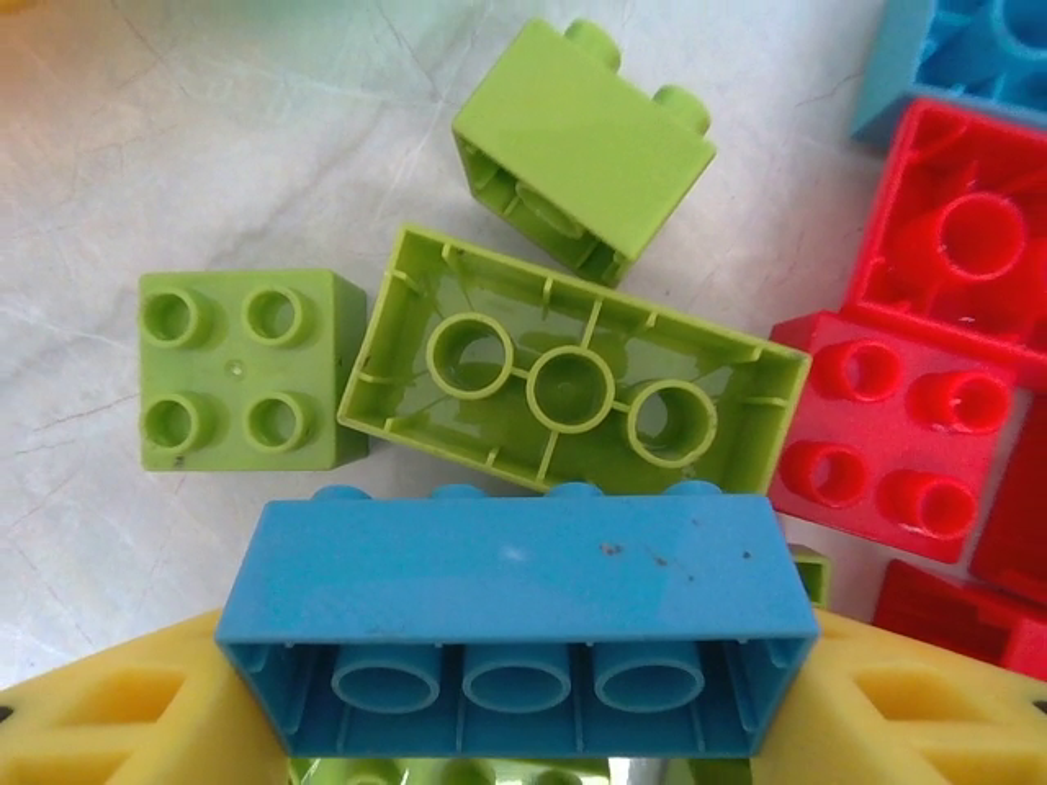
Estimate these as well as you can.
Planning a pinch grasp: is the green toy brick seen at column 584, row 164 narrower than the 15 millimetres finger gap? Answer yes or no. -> No.
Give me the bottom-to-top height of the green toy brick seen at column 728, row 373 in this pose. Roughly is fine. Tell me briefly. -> It's 21 millimetres tall.
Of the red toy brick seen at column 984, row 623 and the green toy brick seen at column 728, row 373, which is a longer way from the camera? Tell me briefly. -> The farther one is the green toy brick.
